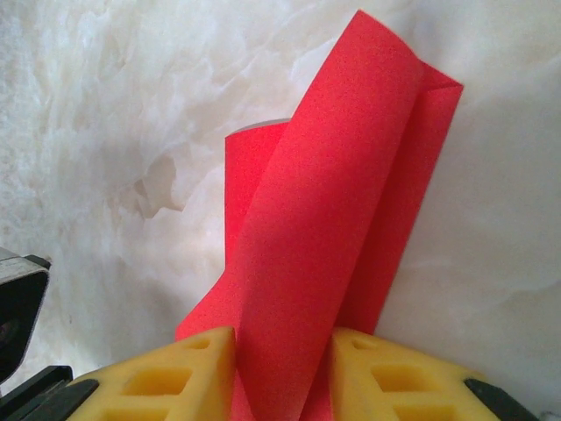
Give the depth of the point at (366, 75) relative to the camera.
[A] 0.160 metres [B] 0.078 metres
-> B
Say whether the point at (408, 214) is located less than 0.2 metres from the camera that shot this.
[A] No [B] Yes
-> B
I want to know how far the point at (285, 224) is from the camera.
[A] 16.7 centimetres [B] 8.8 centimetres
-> B
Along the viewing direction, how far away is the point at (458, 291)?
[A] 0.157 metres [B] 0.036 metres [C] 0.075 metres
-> C
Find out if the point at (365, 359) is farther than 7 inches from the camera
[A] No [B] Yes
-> A
